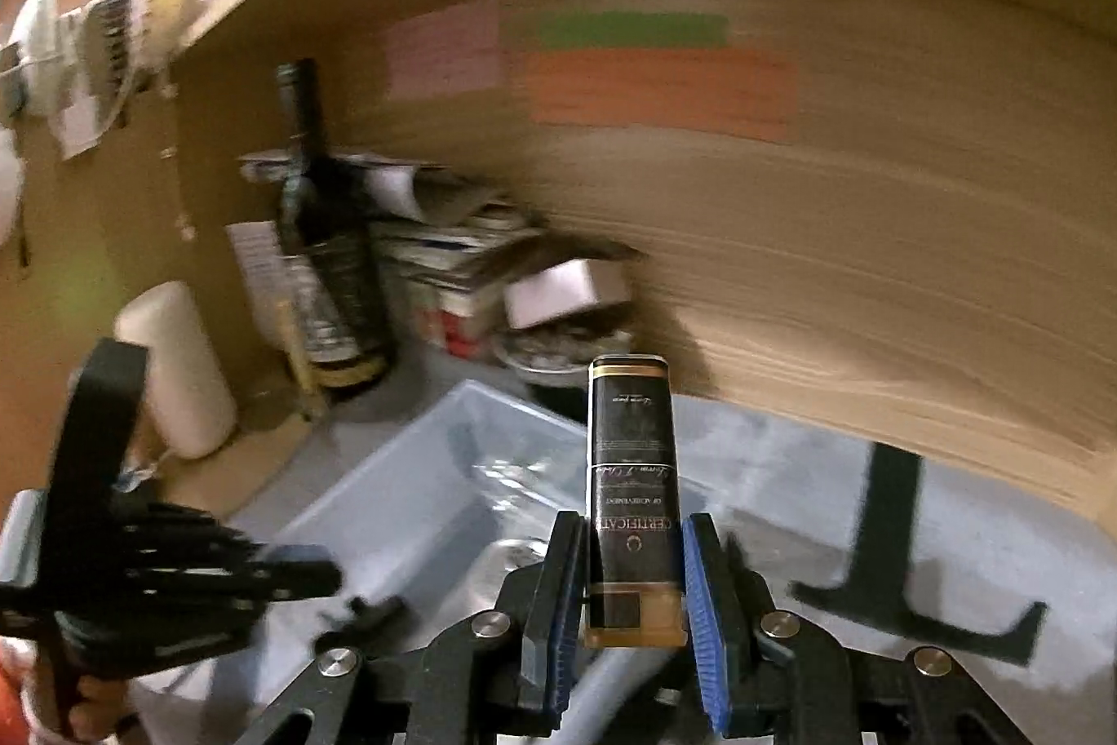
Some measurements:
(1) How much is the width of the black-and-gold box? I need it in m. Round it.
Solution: 0.02
